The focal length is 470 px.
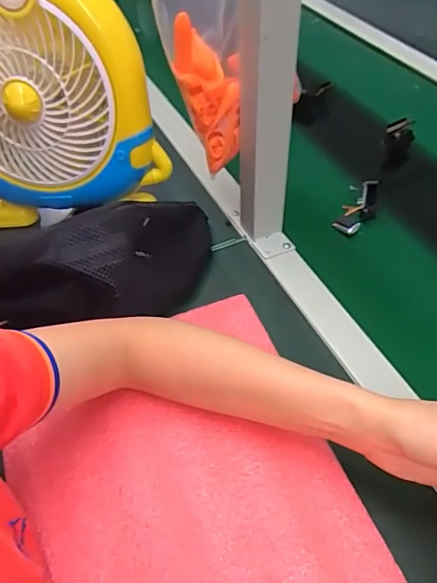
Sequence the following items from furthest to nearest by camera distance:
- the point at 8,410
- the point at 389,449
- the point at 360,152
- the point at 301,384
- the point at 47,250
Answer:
the point at 360,152
the point at 47,250
the point at 301,384
the point at 389,449
the point at 8,410

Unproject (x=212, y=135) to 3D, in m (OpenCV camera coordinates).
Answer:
(-0.007, -0.149, 0.501)

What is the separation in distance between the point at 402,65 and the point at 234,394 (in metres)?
0.792

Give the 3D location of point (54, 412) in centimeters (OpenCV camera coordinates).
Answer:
(-14.6, 10.9, 40.2)

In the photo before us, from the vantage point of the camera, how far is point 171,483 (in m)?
0.359

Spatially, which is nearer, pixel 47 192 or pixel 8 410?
pixel 8 410

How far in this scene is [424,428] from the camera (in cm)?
28.3

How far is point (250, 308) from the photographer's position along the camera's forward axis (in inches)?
19.06

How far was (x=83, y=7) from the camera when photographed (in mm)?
472

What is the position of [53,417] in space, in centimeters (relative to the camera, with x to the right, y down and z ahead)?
(-14.7, 11.3, 40.1)

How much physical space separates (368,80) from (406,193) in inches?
13.77

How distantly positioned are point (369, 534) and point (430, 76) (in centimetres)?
80.6

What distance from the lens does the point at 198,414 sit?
40.4 cm

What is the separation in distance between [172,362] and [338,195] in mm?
370

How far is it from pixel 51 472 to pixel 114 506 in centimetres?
6.5

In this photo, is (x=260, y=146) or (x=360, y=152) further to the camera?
(x=360, y=152)

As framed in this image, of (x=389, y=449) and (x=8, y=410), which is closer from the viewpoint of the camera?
(x=8, y=410)

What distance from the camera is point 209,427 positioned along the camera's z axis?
0.394 m

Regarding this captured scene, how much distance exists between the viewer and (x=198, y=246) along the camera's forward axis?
560mm

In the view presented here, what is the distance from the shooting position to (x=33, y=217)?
2.056ft

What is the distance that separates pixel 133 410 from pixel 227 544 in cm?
14.2

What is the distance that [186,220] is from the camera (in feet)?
1.827

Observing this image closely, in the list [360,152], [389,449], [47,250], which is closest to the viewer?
[389,449]
